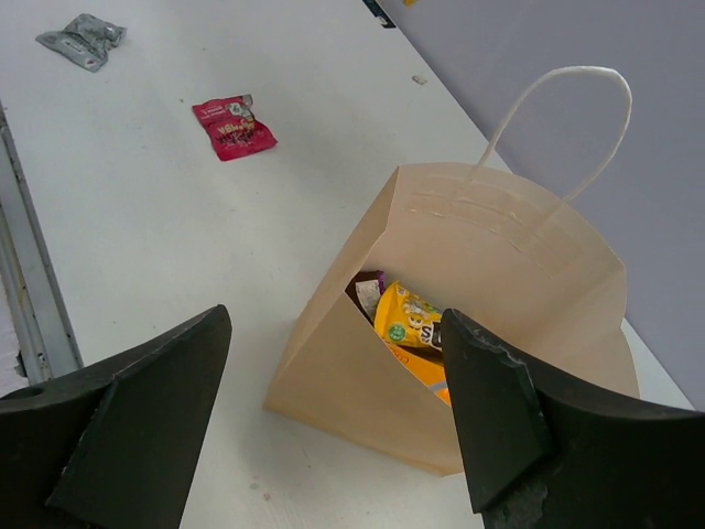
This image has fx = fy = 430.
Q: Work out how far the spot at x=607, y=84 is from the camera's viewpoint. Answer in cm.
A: 60.6
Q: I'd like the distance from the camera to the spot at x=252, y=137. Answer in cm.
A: 60.9
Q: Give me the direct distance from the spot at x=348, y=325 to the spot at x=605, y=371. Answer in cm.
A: 17.6
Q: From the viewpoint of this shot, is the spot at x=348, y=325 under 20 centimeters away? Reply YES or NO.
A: NO
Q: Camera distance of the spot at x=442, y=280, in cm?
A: 42.3
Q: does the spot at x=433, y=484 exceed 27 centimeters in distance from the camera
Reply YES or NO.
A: YES
